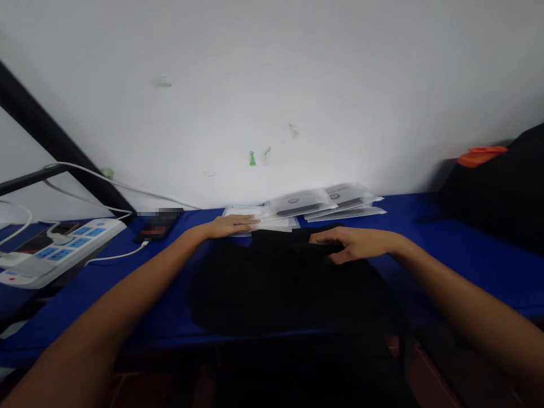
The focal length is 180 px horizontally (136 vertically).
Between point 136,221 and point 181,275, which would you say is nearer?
point 181,275

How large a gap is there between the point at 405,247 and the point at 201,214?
0.520 m

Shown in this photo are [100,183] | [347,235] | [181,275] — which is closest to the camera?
[347,235]

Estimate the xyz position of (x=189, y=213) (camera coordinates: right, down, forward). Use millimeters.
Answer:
(-266, 42, 578)

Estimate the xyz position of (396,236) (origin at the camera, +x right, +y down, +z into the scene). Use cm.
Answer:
(18.1, 6.3, 26.6)

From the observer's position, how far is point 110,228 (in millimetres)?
475

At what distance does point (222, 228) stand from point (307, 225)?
21.6 cm

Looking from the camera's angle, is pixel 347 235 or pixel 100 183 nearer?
pixel 347 235

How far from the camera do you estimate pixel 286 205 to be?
1.582 ft

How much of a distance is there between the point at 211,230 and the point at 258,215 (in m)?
0.173

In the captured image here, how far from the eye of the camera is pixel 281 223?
0.470 metres

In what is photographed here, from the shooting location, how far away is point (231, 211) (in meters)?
0.536

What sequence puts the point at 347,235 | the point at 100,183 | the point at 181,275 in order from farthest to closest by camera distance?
the point at 100,183 → the point at 181,275 → the point at 347,235

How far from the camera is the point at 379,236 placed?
0.265m

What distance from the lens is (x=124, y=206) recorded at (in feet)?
1.686

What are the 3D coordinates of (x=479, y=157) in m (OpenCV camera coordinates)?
(0.496, -0.148, 0.439)

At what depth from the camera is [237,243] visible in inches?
16.11

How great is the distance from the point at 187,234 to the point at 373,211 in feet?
1.473

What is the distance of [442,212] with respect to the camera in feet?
1.510

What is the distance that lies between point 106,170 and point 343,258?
0.599 meters

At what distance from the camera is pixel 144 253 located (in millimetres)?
421

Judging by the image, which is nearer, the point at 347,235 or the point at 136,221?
the point at 347,235

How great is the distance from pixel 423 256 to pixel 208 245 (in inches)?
14.22
